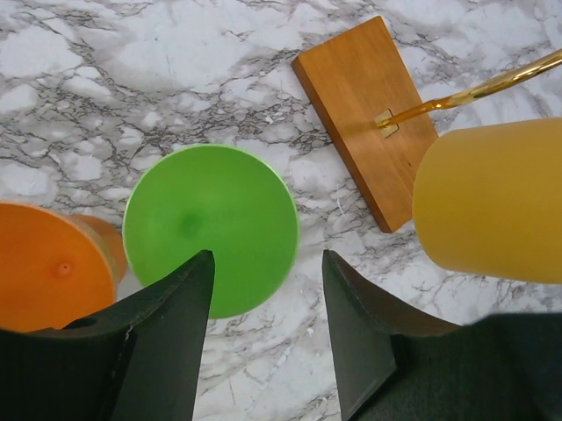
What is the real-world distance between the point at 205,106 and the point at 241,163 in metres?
0.183

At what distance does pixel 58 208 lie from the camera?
0.280 meters

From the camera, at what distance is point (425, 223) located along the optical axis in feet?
0.610

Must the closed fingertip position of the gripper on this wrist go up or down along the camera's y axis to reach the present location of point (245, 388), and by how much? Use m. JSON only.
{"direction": "down", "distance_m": 0.152}

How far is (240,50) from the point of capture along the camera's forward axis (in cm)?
34.0

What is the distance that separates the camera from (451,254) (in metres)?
0.177

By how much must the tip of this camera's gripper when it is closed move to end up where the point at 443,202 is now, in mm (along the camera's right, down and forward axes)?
(88, -25, 25)

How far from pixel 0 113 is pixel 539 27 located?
68.5 cm

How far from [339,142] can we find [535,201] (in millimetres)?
240

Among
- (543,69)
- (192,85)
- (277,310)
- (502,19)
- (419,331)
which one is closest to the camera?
(419,331)

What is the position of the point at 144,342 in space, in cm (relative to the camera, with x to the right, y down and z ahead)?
(-3.0, 2.7, 7.3)

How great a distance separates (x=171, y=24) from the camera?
0.316 metres

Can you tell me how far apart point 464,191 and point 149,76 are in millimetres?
277

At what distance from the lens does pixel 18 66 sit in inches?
10.69

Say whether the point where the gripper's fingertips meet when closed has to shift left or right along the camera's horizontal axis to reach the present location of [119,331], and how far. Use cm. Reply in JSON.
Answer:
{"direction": "left", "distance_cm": 2.5}

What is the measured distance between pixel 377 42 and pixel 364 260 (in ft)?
0.795

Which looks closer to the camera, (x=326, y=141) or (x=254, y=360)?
(x=254, y=360)

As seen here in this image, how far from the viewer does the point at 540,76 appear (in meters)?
0.512

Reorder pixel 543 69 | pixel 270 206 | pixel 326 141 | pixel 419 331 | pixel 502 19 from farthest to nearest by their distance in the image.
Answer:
1. pixel 502 19
2. pixel 326 141
3. pixel 543 69
4. pixel 270 206
5. pixel 419 331

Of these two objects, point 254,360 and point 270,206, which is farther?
point 254,360

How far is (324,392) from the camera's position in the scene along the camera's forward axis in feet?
1.204

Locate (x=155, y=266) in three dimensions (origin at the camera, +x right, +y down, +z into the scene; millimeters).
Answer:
(-59, 24, 158)

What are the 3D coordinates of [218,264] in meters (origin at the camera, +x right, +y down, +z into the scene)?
(-0.034, 0.026, 0.179)

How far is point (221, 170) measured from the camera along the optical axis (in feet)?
0.562

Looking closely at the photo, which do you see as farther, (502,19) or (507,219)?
(502,19)

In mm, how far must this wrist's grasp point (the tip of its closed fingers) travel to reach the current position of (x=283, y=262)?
25

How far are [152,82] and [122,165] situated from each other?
8.0 cm
